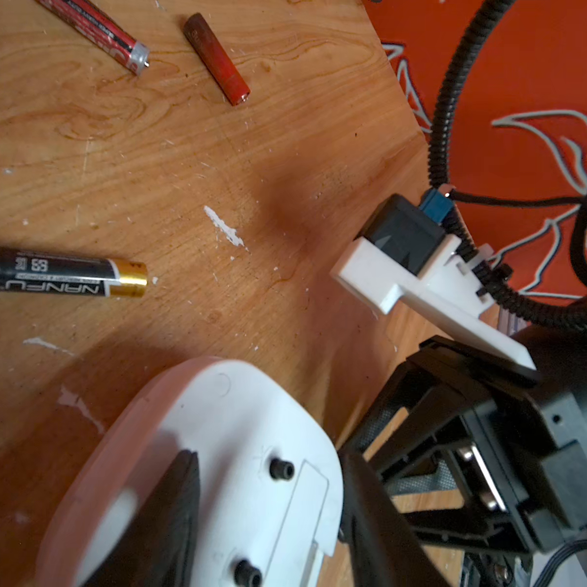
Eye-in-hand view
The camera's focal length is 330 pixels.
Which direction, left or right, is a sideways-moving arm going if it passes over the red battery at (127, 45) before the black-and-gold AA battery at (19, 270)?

left

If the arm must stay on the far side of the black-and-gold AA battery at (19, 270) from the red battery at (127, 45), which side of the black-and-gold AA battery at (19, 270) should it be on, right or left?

left

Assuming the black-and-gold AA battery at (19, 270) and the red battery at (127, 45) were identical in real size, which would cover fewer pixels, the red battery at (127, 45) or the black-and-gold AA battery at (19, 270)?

the red battery

